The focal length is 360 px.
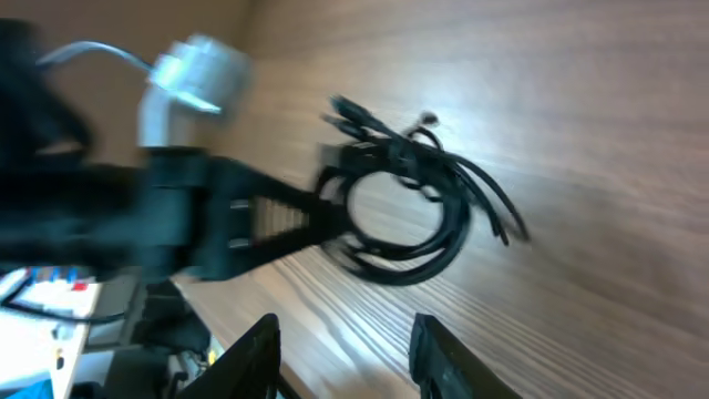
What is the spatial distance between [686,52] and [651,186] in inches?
3.98

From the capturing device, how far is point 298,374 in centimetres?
48.2

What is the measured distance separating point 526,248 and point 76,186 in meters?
0.323

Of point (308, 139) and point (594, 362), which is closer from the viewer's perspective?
point (594, 362)

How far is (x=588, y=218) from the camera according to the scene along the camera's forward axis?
0.284m

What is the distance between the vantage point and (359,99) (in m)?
0.494

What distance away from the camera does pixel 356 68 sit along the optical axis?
1.673ft

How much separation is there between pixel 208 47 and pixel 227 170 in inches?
2.60

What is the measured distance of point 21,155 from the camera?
171 mm

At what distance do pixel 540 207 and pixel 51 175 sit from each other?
13.39 inches

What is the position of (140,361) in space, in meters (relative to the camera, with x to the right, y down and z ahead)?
(-1.444, 1.118, 2.440)

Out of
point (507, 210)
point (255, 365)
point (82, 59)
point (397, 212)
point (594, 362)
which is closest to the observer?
point (255, 365)

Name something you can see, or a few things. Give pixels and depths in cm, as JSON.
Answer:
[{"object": "coil", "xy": [408, 216], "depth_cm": 40.4}]

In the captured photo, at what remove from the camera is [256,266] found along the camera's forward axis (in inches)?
7.62

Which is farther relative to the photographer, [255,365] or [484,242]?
[484,242]

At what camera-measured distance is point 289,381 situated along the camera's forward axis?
0.492 meters

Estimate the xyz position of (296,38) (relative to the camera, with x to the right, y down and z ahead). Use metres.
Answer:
(-0.097, -0.286, 0.637)

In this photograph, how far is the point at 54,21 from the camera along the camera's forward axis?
605 millimetres
